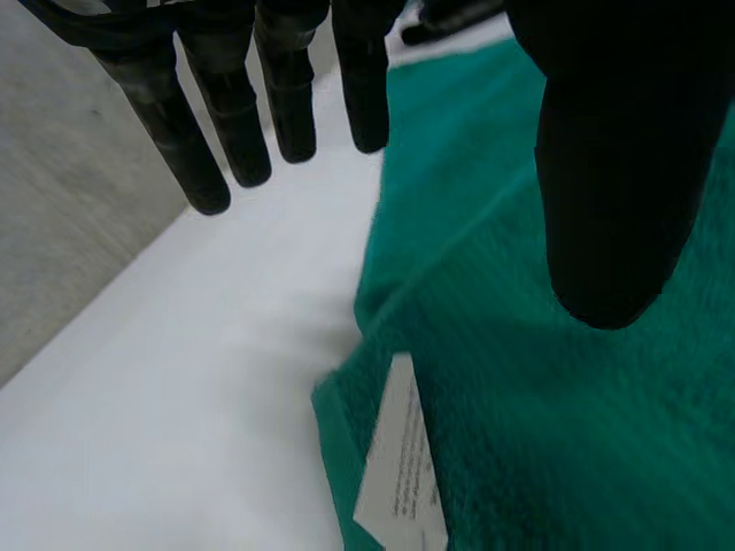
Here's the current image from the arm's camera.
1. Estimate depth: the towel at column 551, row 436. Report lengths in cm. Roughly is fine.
12 centimeters
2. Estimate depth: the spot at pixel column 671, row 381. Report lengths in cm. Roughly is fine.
12 centimeters
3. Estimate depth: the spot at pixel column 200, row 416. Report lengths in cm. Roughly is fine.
24 centimeters
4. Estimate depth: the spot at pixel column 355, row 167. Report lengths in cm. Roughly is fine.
37 centimeters
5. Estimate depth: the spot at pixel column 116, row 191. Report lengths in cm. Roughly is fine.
55 centimeters
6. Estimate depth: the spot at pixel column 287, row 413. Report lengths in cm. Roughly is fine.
20 centimeters
